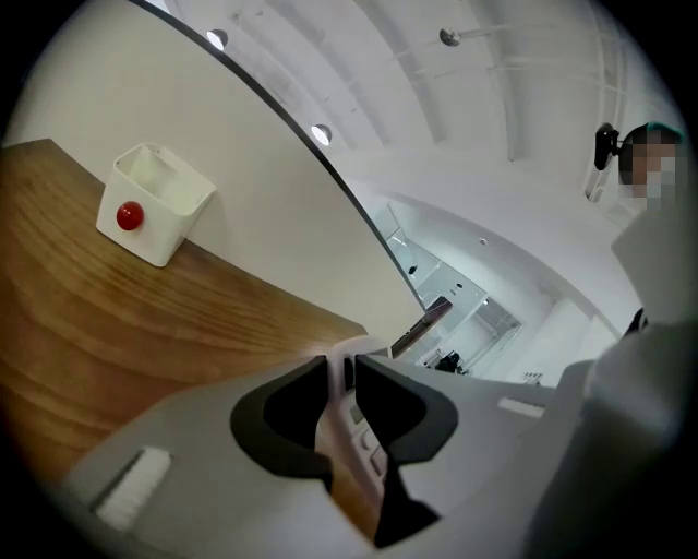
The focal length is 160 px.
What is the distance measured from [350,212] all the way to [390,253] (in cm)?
20.2

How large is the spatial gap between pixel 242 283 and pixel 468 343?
15.375 feet

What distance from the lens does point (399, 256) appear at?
13.811ft

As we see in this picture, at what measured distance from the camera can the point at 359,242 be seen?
0.400 metres

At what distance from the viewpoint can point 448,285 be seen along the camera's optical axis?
326.6 centimetres

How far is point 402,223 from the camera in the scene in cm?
391.9

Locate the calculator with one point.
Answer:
[349, 420]

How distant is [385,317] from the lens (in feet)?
2.335

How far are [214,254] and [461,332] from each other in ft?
15.306

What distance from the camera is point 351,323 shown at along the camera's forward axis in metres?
0.568

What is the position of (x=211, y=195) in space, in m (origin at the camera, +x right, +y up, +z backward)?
(-0.206, 0.124, -0.192)

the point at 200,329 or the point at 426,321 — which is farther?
the point at 426,321

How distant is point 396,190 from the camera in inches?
106.93

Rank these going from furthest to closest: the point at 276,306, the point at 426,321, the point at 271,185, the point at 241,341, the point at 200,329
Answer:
the point at 426,321
the point at 276,306
the point at 271,185
the point at 241,341
the point at 200,329

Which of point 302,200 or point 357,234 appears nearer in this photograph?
point 302,200

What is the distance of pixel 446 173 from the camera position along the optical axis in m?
2.129

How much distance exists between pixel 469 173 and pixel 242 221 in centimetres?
295.6

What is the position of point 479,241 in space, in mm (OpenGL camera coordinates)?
(2462, 672, -2564)
